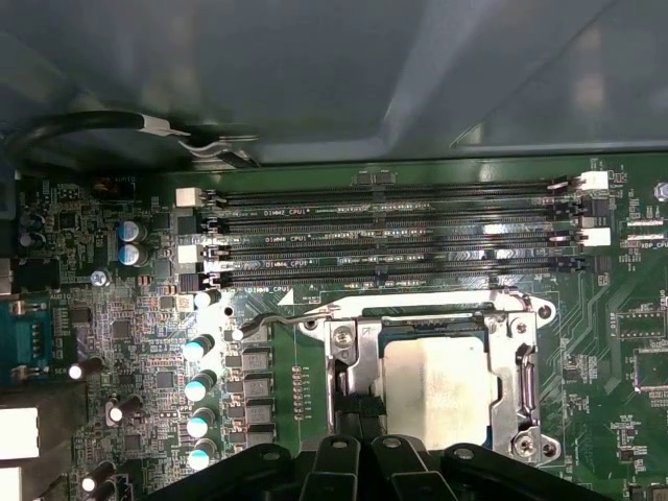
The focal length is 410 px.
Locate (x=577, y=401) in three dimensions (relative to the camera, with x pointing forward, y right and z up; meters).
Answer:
(0.169, 0.101, -0.060)

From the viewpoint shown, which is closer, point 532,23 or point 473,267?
point 532,23

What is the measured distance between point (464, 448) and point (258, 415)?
82mm

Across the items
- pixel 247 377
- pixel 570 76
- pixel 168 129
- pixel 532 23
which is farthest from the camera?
pixel 247 377

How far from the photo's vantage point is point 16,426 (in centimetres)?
13.5

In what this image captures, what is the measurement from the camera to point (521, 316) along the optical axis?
163mm

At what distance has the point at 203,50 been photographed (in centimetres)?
8.5

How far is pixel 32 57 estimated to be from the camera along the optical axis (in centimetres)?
8.3

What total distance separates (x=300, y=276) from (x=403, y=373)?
5.5 centimetres

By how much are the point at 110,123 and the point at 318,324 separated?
0.328 feet

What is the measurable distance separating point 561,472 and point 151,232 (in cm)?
19.4

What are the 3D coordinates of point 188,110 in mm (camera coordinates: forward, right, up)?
(117, -41, 41)

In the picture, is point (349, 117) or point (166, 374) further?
point (166, 374)

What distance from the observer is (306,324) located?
0.549 feet

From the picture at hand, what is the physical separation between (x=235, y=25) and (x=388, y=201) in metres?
0.101

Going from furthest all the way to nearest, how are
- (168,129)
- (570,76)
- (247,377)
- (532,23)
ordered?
1. (247,377)
2. (168,129)
3. (570,76)
4. (532,23)

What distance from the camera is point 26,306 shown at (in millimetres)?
161

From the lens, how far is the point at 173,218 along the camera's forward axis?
0.544ft

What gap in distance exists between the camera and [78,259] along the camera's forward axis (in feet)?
0.542

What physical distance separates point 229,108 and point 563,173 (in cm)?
13.3

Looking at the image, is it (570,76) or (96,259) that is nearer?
(570,76)

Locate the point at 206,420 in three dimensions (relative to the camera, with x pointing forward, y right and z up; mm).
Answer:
(159, -50, -64)

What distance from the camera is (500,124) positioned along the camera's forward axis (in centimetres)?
13.2
